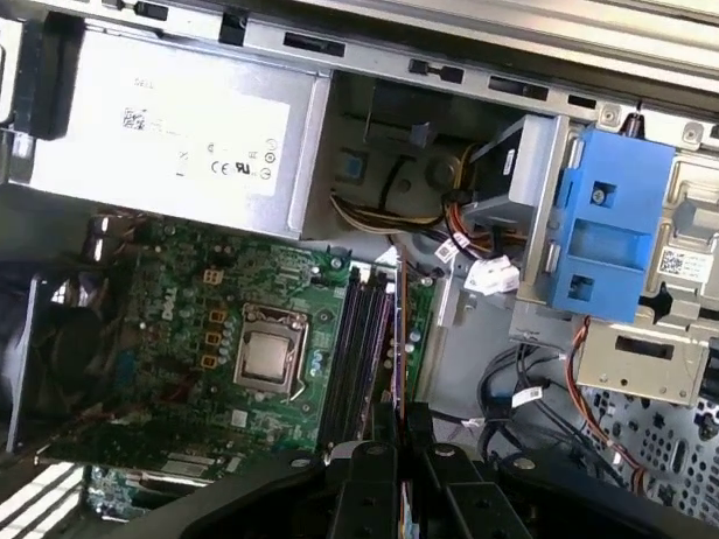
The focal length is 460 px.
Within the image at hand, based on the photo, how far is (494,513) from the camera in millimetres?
84

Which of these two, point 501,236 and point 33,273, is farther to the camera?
point 501,236

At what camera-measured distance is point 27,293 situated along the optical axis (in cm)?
22.8

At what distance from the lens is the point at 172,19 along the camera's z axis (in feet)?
0.665

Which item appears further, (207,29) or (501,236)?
(501,236)

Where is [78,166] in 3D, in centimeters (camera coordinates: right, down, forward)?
(-13.1, -4.8, 21.6)

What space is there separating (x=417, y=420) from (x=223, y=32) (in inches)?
7.13

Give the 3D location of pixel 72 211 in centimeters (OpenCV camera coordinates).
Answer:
(-16.9, -3.4, 27.2)

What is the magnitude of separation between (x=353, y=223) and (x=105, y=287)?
0.566 feet

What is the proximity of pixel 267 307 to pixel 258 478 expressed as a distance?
268 mm

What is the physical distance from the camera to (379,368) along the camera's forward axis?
0.356 meters

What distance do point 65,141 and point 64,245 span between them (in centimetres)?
8.3

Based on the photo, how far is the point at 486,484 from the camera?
0.096 m

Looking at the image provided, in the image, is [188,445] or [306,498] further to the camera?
[188,445]

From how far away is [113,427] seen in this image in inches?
13.55

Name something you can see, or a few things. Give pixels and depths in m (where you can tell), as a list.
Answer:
- ram (399, 342)
- square silver processor (270, 356): 0.362 m

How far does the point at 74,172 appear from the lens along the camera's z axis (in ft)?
0.709

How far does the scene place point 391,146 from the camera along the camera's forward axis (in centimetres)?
36.6
